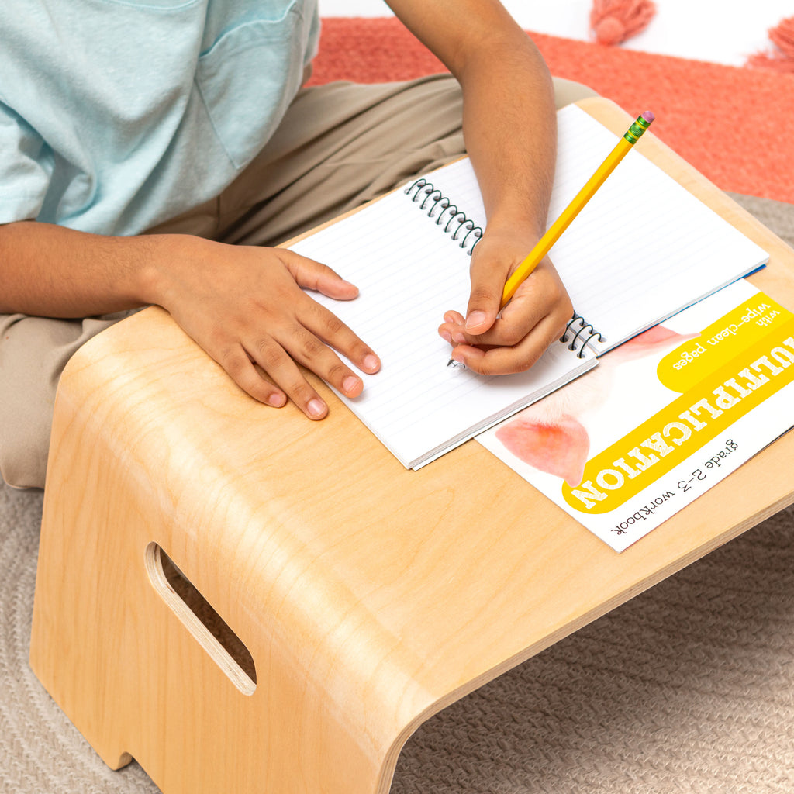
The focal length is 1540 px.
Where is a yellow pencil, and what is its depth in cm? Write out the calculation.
Location: (576, 205)
Edges: (500, 307), (650, 110)
Apparent span = √((650 − 500)² + (307 − 110)²) = 248 px
True span ≈ 13.8 cm
Depth = focal length × true span ÷ apparent span = 1540 × 13.8 ÷ 248 = 85.7 cm
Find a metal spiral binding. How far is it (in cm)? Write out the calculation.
Location: (445, 213)
Edges: (412, 184), (476, 243)
Apparent span = √((476 − 412)² + (243 − 184)²) = 87 px
True span ≈ 5.6 cm
Depth = focal length × true span ÷ apparent span = 1540 × 5.6 ÷ 87 = 99.1 cm
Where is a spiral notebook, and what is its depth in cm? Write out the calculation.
Location: (592, 260)
Edges: (362, 336), (716, 212)
Apparent span = √((716 − 362)² + (336 − 212)²) = 375 px
True span ≈ 23.1 cm
Depth = focal length × true span ÷ apparent span = 1540 × 23.1 ÷ 375 = 94.9 cm
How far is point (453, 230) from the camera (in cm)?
97.2
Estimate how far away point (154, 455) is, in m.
0.865
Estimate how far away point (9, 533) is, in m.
1.188
